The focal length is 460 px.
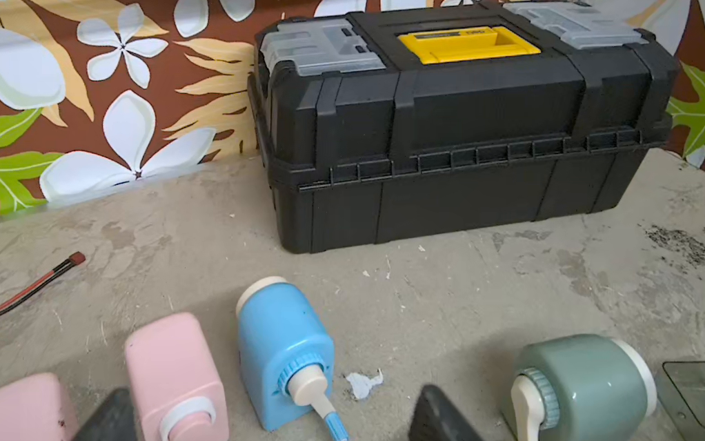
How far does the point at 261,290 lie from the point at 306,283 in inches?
4.78

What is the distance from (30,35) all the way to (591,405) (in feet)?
1.870

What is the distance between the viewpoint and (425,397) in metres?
0.092

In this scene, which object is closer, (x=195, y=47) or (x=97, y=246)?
(x=97, y=246)

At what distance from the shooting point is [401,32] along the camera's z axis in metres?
0.480

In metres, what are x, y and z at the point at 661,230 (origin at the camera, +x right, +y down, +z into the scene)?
(0.331, 0.004, 0.576)

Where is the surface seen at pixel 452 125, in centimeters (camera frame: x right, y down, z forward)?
(8.9, -8.4, 44.0)

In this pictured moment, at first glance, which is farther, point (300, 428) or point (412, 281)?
point (412, 281)

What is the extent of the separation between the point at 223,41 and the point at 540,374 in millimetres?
461

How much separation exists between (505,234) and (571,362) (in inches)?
8.94

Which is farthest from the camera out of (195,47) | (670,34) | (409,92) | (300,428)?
(670,34)

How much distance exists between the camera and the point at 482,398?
407mm

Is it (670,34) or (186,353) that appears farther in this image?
(670,34)

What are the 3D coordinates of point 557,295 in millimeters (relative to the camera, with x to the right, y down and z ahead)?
(188, 62, 491)

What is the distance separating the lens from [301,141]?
1.311 feet

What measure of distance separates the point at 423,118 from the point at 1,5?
435 millimetres

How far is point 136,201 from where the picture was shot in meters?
0.530

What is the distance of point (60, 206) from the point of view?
0.553 meters

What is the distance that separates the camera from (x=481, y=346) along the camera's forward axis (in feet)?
1.447

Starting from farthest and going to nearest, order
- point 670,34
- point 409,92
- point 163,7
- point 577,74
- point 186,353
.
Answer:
point 670,34 → point 163,7 → point 577,74 → point 409,92 → point 186,353

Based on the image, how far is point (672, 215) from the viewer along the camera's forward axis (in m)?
0.596

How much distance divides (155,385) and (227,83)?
15.54 inches

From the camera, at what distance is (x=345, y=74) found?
40.0cm
